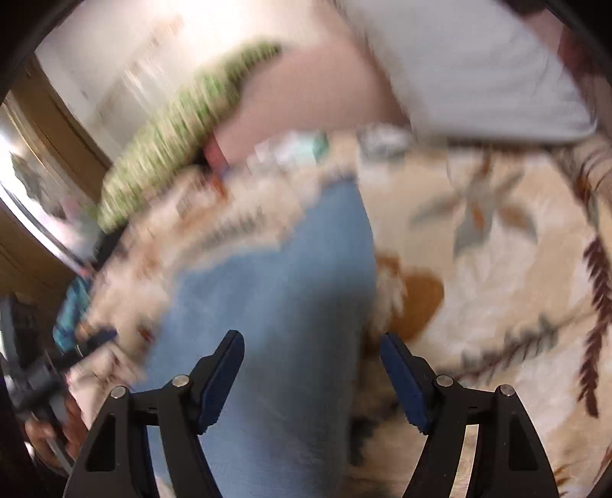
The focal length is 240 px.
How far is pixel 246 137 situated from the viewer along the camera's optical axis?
460 millimetres

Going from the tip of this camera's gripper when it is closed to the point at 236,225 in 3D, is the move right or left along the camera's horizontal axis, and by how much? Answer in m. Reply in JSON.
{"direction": "left", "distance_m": 0.119}

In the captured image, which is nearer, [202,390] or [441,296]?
[202,390]

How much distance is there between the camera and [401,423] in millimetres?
140

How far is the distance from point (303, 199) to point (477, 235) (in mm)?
234

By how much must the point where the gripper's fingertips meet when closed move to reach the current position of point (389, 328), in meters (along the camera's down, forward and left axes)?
(0.014, 0.060, -0.067)

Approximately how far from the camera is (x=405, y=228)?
0.235 meters

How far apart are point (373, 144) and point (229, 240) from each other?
0.909 ft

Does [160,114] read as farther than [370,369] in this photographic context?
Yes

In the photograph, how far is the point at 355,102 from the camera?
34.9 centimetres

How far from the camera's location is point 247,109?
0.414 meters

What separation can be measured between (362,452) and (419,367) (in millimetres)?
116

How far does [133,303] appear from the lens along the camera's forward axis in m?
0.379

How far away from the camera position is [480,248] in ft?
0.622

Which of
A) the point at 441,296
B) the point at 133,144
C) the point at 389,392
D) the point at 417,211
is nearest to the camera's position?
the point at 389,392

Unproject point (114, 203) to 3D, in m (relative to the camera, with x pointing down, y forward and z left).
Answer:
(-0.205, 0.518, 0.606)

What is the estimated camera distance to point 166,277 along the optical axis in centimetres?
37.3

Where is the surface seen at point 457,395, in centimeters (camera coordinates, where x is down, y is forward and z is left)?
(4.4, 6.2, -5.1)

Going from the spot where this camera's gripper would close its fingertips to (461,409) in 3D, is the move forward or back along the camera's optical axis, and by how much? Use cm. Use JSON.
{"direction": "back", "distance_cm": 7.4}

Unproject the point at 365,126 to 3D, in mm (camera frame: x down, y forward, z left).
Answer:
(-256, 356, -100)

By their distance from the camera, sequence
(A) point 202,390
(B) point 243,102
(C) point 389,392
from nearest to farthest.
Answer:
(A) point 202,390, (C) point 389,392, (B) point 243,102

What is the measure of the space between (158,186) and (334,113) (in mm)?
510

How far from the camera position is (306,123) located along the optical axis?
0.402m

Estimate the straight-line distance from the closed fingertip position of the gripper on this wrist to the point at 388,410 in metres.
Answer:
0.094

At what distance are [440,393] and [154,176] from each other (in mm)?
698

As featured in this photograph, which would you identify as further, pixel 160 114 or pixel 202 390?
pixel 160 114

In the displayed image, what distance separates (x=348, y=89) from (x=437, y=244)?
13.19 inches
